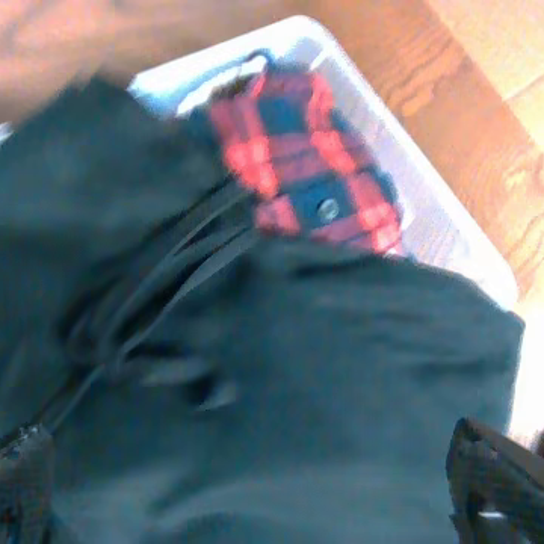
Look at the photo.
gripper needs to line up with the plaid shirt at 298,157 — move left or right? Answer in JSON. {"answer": "right"}
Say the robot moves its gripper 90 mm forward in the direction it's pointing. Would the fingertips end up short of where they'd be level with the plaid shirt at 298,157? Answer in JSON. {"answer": true}
